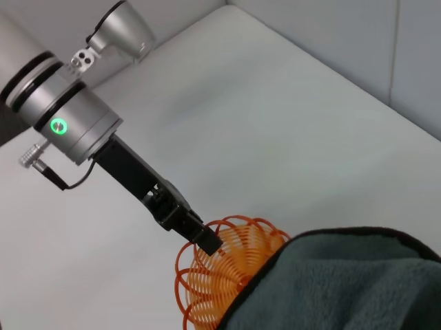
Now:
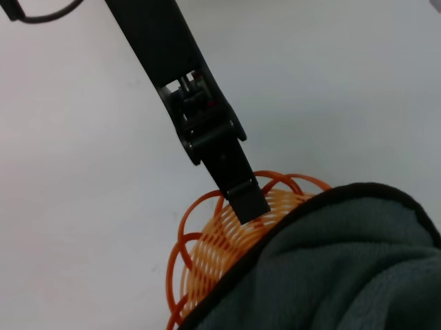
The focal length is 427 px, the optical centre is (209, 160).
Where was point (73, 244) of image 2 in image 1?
[128, 307]
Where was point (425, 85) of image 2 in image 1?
[331, 130]
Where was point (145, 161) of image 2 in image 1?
[160, 237]
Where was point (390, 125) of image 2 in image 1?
[315, 164]
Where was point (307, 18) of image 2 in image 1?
[241, 110]
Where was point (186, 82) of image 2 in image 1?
[155, 190]
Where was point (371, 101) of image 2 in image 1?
[298, 151]
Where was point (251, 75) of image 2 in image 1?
[215, 159]
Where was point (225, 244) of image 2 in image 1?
[207, 271]
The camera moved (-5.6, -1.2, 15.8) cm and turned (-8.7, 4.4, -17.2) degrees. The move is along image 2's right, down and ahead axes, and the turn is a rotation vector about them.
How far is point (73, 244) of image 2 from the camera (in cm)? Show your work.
In image 1: (128, 307)
Lens distortion: small
Corrected for the turn = (128, 307) rotated by (8.7, -4.4, 17.2) degrees = (67, 206)
Parallax in y = 206 - 244 = -38 px
Pixels from centre = 206 - 160 = 46 px
Depth = (focal length * move down - pixels from centre * move ahead) / parallax = (427 * (-1.2) - 46 * 15.8) / (-38) = (-512.4 - 726.8) / (-38) = -1239.2 / (-38) = 32.6 cm
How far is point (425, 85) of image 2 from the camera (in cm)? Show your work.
In image 1: (331, 130)
Lens distortion: small
Corrected for the turn = (331, 130) rotated by (8.7, -4.4, 17.2) degrees = (311, 99)
Parallax in x = 311 - 425 = -114 px
Pixels from centre = 311 - 209 = 102 px
Depth = (focal length * move right - pixels from centre * move ahead) / parallax = (427 * (-5.6) - 102 * 15.8) / (-114) = (-2391.2 - 1611.6) / (-114) = -4002.8 / (-114) = 35.1 cm
